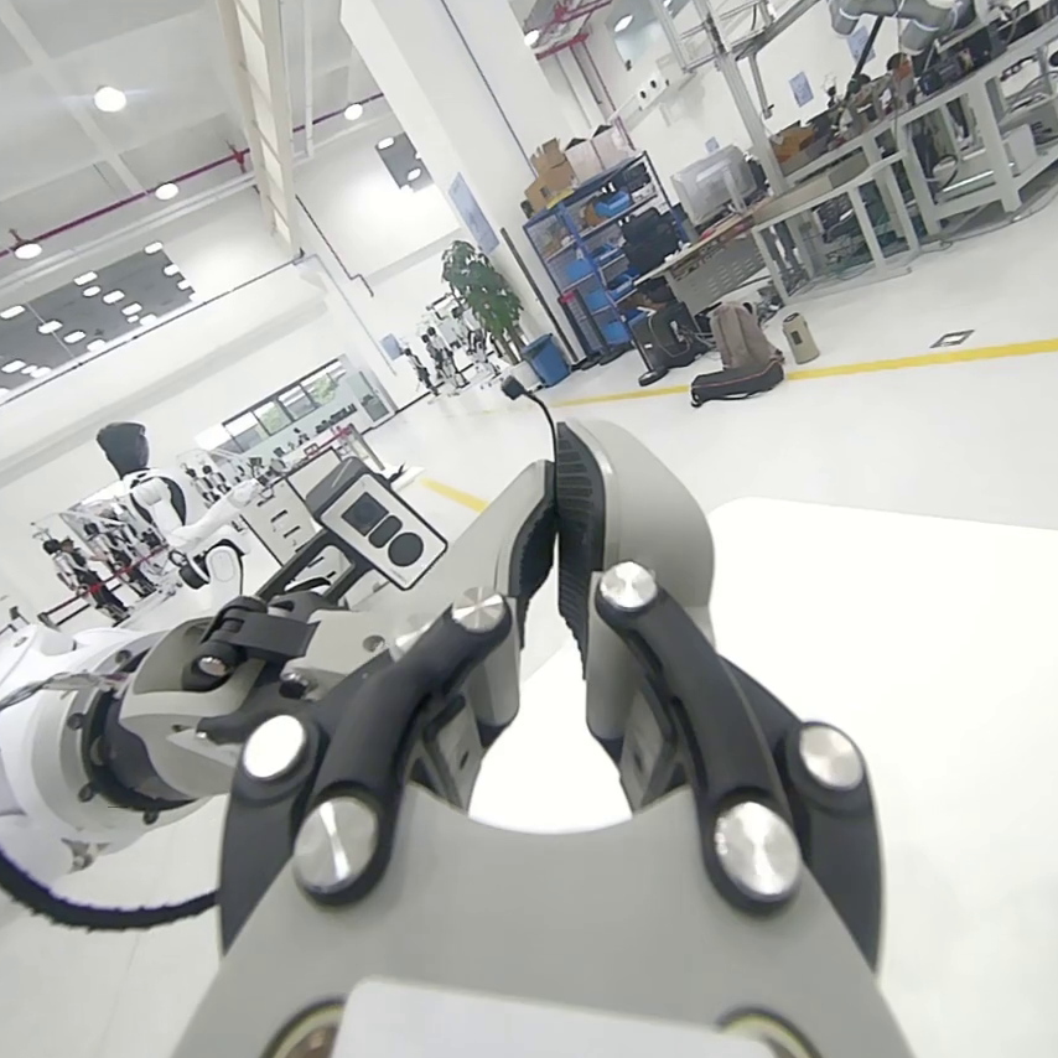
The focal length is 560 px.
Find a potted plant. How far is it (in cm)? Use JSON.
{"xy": [473, 278], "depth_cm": 573.8}
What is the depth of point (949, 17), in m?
3.307
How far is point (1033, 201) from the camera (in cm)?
324.6
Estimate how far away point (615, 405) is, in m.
4.195
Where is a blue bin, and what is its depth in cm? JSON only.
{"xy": [545, 359], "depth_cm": 564.3}
